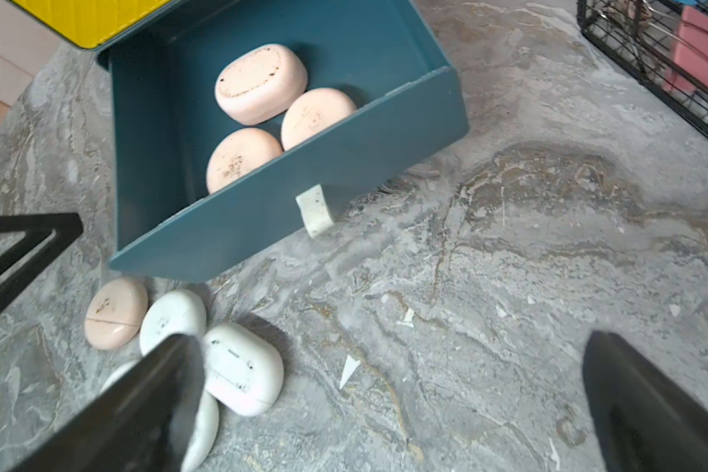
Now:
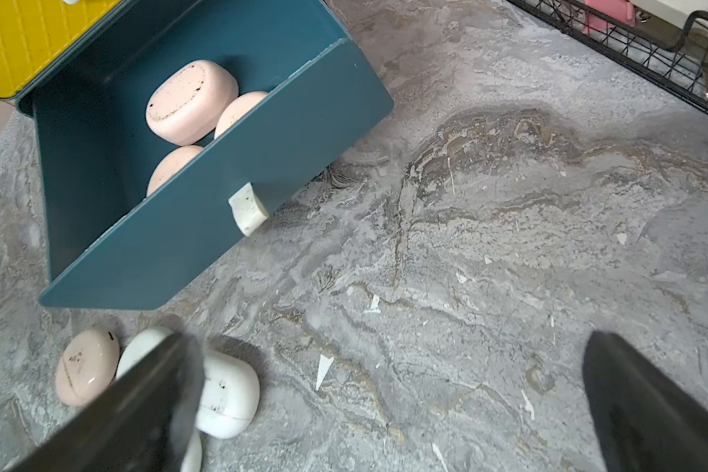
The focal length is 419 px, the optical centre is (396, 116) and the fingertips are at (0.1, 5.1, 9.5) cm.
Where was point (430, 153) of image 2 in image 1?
[484, 177]
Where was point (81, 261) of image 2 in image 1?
[151, 235]
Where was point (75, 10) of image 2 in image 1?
out of view
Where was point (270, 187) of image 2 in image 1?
[335, 190]
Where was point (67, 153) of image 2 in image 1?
[135, 112]
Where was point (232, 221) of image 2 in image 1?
[299, 221]
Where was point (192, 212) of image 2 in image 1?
[263, 206]
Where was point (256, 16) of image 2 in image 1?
[333, 6]
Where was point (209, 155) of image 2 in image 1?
[292, 157]
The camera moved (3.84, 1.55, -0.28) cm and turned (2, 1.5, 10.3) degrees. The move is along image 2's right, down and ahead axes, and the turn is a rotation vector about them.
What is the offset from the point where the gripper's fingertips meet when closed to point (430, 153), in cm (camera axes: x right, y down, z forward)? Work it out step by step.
In image 1: (484, 177)
Lens distortion: small
Without the rotation = (484, 177) rotated by (-2, -1.5, -10.3) degrees = (484, 176)
Parallax in x = 484 - 430 = 54 px
Pixels from centre = 484 - 396 = 88 px
Depth = (focal length * move right - pixels from centre * move ahead) / parallax = (419 * 3.84 - 88 * (-0.28)) / 54 = (1608.96 - (-24.64)) / 54 = 1633.6 / 54 = 30.3 cm
Right of the camera ≈ 2.5 cm
Down from the camera ≈ 2.5 cm
Offset = (right, down, depth) - fingertips = (2.5, 2.5, 30.3) - (0.1, 5.1, 9.5) = (2.4, -2.6, 20.8) cm
Between the fingers? no
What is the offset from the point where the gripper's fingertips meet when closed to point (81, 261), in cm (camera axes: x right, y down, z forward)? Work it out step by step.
In image 1: (151, 235)
Lens distortion: small
Without the rotation = (151, 235) rotated by (-2, -1.5, -10.3) degrees = (160, 297)
Parallax in x = 160 - 81 = 79 px
Pixels from centre = 160 - 396 = -236 px
Depth = (focal length * move right - pixels from centre * move ahead) / parallax = (419 * 3.84 - (-236) * (-0.28)) / 79 = (1608.96 - 66.08) / 79 = 1542.88 / 79 = 19.5 cm
Right of the camera ≈ -14.6 cm
Down from the camera ≈ 6.3 cm
Offset = (right, down, depth) - fingertips = (-14.6, 6.3, 19.5) - (0.1, 5.1, 9.5) = (-14.7, 1.2, 10.0) cm
Between the fingers? no
